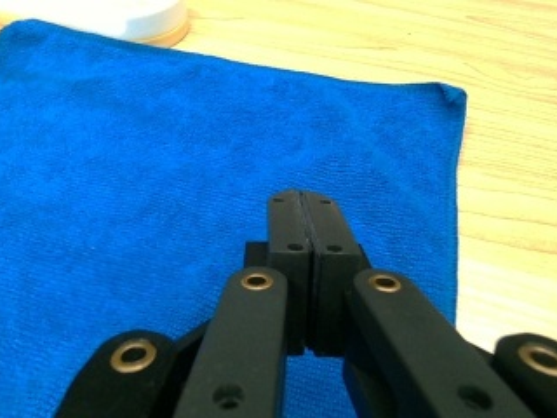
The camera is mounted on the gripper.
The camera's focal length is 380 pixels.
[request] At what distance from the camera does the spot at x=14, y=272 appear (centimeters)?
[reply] 16.1cm
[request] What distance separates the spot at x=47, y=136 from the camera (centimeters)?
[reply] 20.3cm
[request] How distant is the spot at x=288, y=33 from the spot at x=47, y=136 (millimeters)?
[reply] 170mm
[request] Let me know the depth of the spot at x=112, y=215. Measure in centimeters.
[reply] 17.7cm
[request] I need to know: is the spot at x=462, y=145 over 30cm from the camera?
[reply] no
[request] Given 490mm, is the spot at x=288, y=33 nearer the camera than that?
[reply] yes
